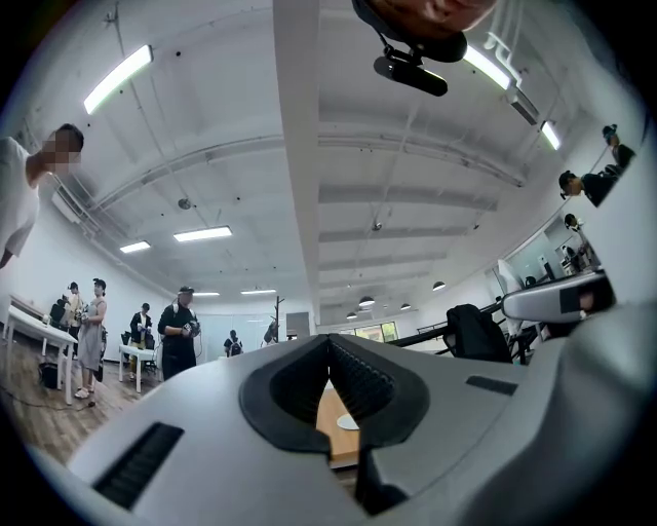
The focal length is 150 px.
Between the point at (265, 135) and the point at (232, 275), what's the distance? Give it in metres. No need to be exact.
about 5.38 m
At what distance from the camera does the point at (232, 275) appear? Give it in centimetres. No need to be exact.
about 556 cm
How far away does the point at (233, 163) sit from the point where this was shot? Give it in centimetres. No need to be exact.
about 215 cm
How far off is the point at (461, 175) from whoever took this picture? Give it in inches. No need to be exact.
about 106 in
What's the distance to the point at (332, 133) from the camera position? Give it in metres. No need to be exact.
about 1.80 m
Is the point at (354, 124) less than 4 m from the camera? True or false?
true
